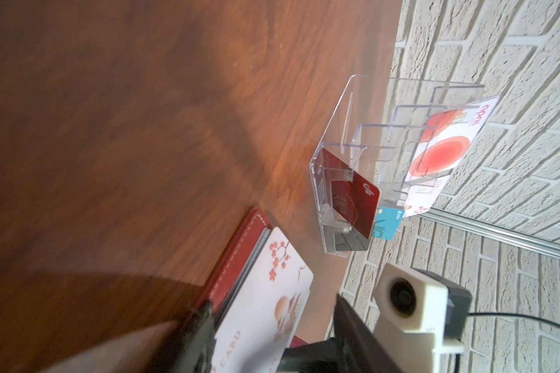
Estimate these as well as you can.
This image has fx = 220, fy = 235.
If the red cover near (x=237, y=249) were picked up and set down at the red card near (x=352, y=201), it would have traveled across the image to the right.
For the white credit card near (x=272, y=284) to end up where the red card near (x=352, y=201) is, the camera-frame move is 0.066 m to the right, 0.036 m up and 0.066 m forward.
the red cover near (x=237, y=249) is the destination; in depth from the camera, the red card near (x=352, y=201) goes closer
